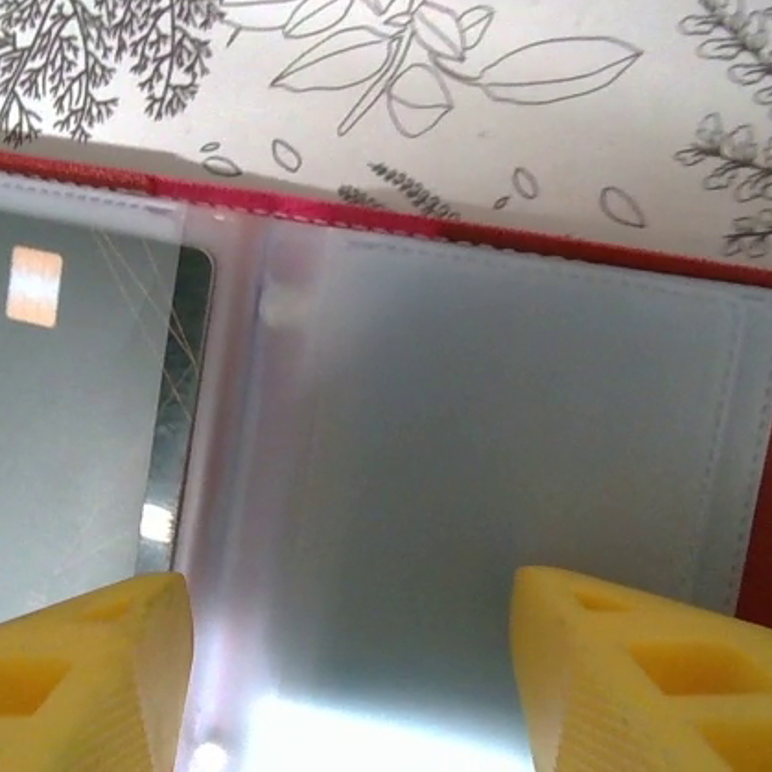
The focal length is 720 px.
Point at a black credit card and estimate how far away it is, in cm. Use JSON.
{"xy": [39, 349], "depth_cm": 10.9}
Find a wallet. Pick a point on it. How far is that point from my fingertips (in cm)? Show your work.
Where the fingertips would meet: pixel (351, 603), depth ≈ 9.3 cm
Wallet: pixel (343, 413), depth ≈ 10.0 cm
Forward = object depth − fingertip depth = 10.0 − 9.3 = 0.7 cm
Right of the fingertips ≈ -0.1 cm
Down from the fingertips ≈ -2.4 cm
Total distance = √(forward² + right² + down²) = √(0.7² + (-0.1)² + (-2.4)²) = 2.5 cm
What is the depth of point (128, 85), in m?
0.111
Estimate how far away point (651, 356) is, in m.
0.090
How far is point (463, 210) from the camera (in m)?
0.101
